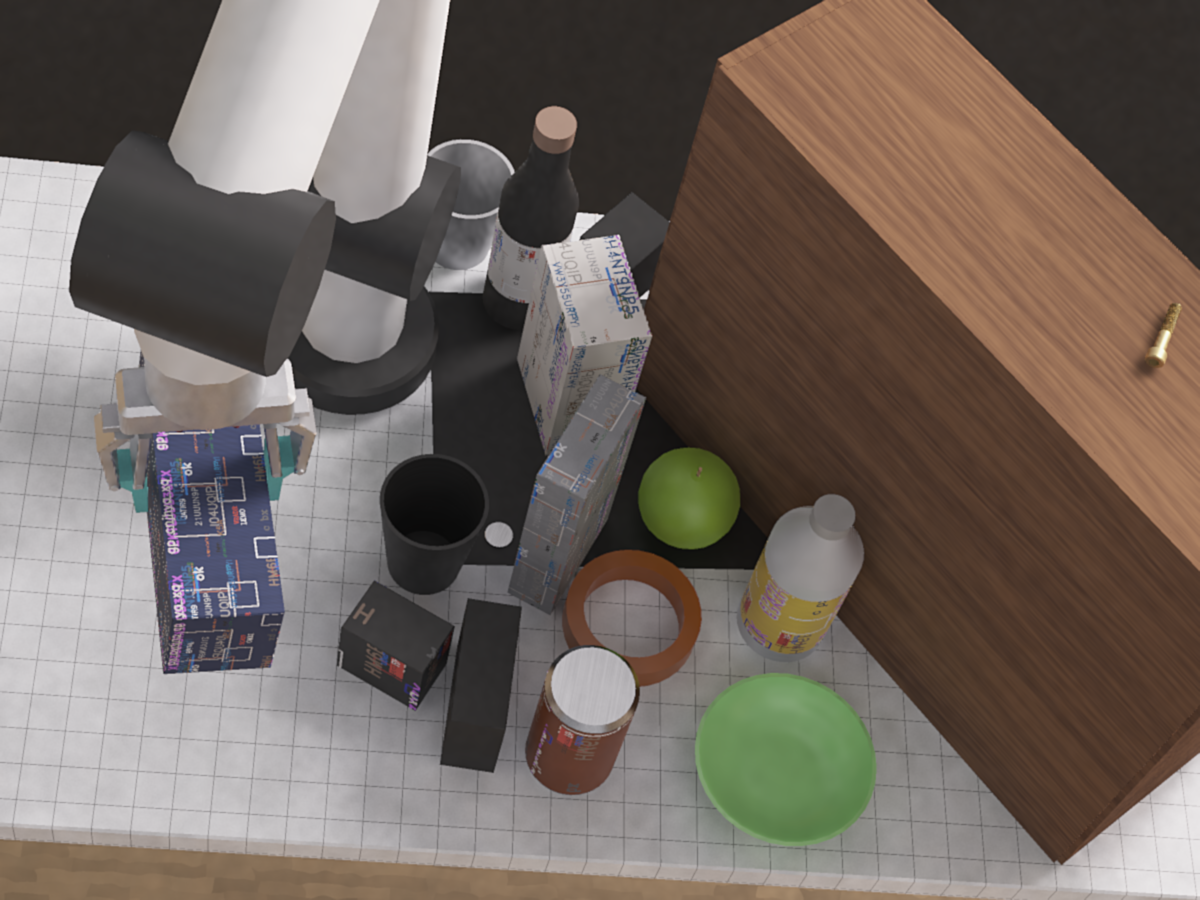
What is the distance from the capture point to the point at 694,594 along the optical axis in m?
1.711

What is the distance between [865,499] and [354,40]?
0.566 metres

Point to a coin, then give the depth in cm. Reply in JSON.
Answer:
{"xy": [498, 535], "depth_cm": 173.6}

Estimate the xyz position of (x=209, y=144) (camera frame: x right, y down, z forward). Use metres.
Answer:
(-0.209, -0.163, 1.214)

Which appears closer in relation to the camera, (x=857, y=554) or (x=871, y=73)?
(x=871, y=73)

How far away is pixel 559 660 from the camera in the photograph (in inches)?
61.40

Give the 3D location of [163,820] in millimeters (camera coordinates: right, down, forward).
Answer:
(-305, 259, 1587)

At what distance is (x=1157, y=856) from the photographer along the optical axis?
1686mm

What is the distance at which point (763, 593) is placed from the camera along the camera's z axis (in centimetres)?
166.1

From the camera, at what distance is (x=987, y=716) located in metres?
1.641

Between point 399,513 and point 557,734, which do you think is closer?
point 557,734

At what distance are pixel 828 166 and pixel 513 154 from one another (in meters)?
0.869

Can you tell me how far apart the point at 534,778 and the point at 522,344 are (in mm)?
356

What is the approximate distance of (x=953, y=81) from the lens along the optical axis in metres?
1.522

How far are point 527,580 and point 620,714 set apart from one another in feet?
0.576

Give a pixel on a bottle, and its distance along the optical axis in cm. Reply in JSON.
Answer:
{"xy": [801, 580], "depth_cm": 161.6}

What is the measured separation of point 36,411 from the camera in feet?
5.690

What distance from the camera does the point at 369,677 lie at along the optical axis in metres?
1.651
